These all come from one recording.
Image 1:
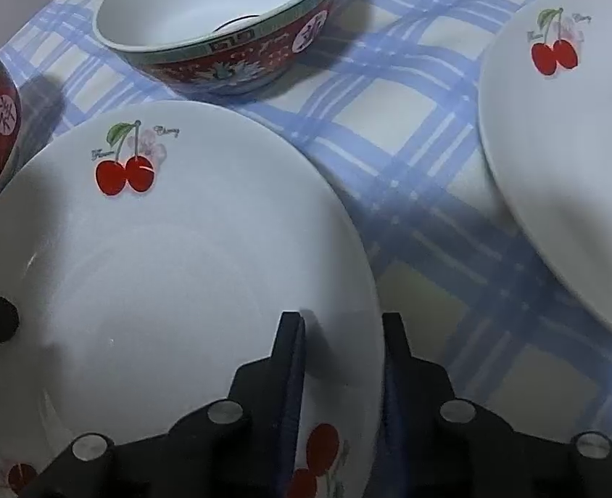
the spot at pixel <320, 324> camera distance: 12.1 cm.
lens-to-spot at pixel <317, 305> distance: 12.3 cm.
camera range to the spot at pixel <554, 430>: 10.8 cm.
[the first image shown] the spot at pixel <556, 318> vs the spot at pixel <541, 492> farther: The spot at pixel <556, 318>.
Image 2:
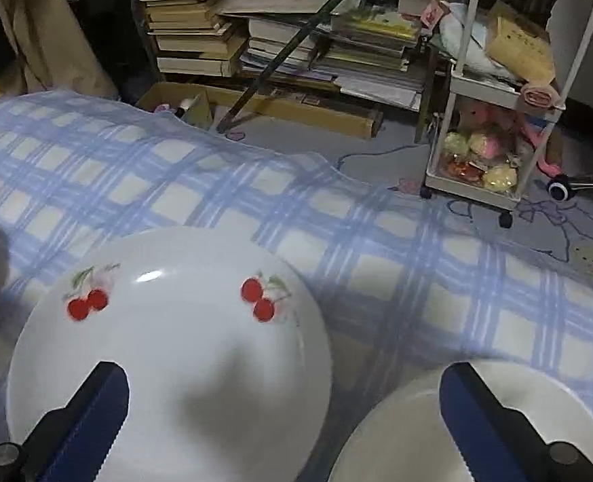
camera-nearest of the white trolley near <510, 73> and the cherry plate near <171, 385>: The cherry plate.
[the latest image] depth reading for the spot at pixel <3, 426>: 19.6 cm.
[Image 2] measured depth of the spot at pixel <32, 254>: 27.4 cm.
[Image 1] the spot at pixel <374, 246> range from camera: 14.0 cm.
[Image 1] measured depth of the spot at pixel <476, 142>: 14.7 cm.
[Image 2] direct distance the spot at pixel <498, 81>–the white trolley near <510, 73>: 2.5 cm.
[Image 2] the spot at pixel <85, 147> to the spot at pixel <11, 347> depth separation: 11.6 cm.
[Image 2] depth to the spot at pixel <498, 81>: 57.7 cm.
